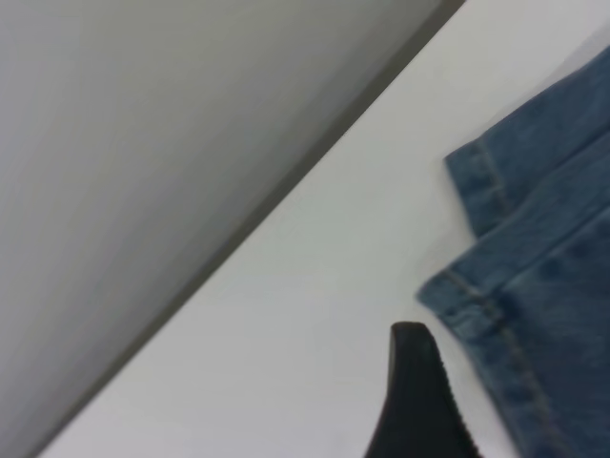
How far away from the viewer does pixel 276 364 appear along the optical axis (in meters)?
0.313

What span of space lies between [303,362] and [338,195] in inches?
3.52

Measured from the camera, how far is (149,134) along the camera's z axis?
35.4cm

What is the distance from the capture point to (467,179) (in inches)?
10.66

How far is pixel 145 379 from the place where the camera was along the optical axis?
361 mm

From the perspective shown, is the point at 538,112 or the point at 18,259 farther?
the point at 18,259

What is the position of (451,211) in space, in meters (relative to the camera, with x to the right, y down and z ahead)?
(0.065, -0.012, 0.273)

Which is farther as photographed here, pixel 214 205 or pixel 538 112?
pixel 214 205

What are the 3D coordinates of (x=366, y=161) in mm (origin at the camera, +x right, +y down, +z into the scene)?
(28, -38, 299)

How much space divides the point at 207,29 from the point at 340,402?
213mm

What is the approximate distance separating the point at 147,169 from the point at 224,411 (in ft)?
0.515

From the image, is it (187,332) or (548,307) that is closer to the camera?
(548,307)

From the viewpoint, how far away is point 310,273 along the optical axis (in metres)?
0.310

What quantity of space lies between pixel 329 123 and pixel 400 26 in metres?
0.074

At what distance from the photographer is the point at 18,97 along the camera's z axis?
0.296 m

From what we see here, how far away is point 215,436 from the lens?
32.8 cm

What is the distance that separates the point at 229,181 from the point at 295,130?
0.057 meters

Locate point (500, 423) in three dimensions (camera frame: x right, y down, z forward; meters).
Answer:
(0.082, 0.081, 0.255)

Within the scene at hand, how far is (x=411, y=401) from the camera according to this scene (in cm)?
9.4

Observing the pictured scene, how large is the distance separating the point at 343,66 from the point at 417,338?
287mm

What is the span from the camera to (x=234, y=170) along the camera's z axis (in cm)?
38.9
